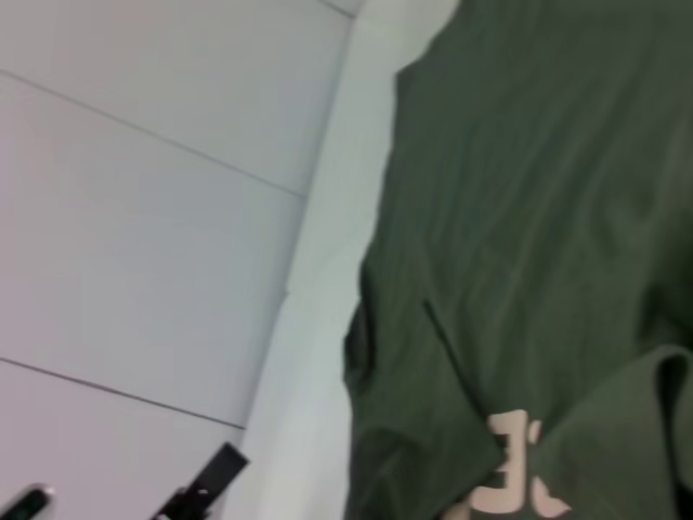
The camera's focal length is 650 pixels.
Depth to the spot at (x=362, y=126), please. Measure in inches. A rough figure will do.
around 35 inches
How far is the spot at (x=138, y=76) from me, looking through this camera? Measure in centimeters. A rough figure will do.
around 105 centimeters
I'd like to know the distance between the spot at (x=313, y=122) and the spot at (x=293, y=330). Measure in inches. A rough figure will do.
around 17 inches
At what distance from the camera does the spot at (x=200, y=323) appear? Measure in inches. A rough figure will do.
around 38 inches
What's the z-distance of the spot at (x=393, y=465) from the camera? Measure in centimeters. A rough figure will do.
around 42 centimeters
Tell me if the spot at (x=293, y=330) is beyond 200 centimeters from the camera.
no
